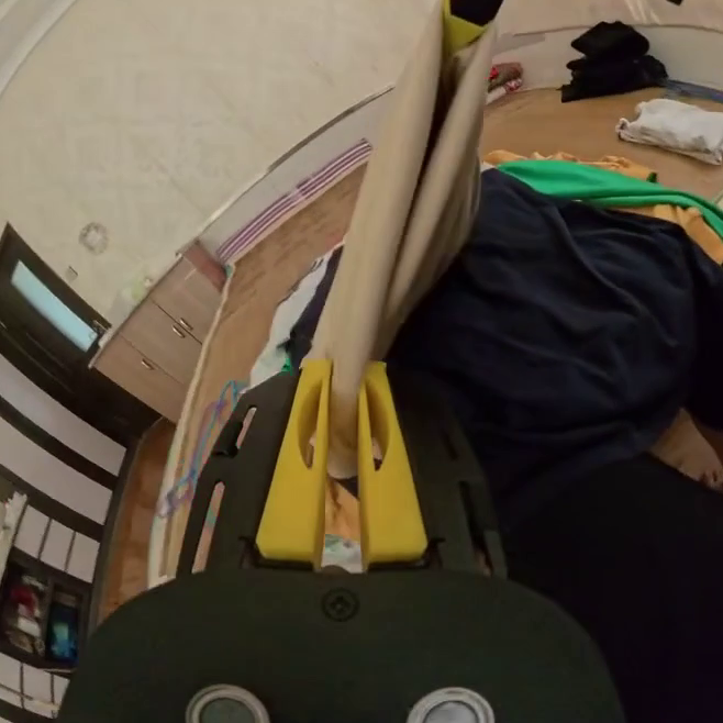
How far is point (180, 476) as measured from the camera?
55.3 cm

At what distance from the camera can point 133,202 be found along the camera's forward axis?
57.60 inches

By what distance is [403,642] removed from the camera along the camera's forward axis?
40 millimetres

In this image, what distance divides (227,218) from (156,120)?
0.803 meters

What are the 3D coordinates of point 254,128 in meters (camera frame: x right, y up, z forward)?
(-0.618, 1.386, 1.459)

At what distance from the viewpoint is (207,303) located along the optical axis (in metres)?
1.552

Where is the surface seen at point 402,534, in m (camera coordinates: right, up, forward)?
(0.010, -0.040, 0.065)

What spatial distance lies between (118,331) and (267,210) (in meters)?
1.163

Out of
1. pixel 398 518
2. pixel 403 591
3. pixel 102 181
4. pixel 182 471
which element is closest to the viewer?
pixel 403 591

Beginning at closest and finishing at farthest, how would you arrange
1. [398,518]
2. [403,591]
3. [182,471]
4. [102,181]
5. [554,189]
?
[403,591], [398,518], [554,189], [182,471], [102,181]

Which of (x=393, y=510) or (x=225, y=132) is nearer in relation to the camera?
(x=393, y=510)

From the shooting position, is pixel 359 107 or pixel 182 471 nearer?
pixel 182 471

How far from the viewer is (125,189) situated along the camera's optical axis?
1.403 m

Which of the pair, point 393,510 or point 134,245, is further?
point 134,245

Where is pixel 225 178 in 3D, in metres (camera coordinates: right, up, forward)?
(-0.810, 1.113, 1.576)

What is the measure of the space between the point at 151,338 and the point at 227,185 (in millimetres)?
1037

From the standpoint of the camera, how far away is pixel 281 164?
1.613 meters

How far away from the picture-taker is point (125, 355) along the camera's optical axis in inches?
61.76

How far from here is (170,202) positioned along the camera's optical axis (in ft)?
5.069

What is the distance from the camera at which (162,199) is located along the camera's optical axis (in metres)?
1.518

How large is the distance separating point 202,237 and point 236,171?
0.464m

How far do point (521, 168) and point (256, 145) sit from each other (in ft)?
5.534

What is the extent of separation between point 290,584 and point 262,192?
2.034 metres
